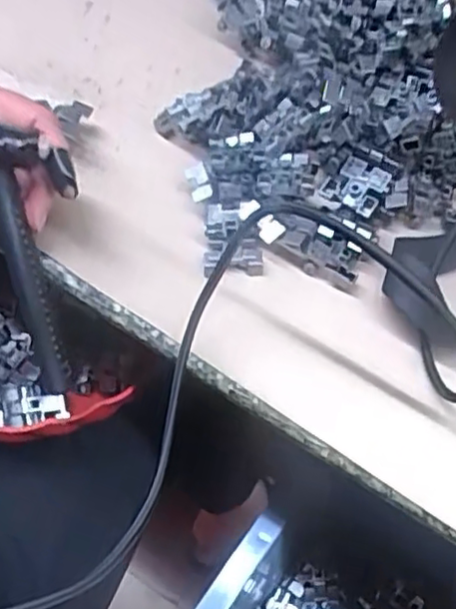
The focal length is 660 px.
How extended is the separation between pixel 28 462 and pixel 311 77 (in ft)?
1.057

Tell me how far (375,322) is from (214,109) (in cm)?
17.3

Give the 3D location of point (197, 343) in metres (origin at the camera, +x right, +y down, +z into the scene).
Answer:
(-0.016, 0.024, 0.369)

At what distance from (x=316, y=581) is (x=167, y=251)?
291 mm

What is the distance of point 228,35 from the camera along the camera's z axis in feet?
1.684

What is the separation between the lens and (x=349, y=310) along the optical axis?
1.202 feet

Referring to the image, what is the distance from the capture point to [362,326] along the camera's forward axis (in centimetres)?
35.7

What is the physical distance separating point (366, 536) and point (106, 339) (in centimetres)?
27.6

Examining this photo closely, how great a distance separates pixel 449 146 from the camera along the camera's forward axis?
39.0cm

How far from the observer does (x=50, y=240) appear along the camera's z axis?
1.341 ft

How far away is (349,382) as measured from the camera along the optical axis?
1.120 feet

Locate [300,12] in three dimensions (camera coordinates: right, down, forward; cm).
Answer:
(5.3, -19.5, 49.7)

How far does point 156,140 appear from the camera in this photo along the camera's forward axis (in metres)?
0.459

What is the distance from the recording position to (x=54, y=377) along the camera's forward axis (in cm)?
40.3

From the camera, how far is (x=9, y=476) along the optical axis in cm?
46.0

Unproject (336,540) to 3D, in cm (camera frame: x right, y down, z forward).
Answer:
(9.7, 21.0, 55.8)
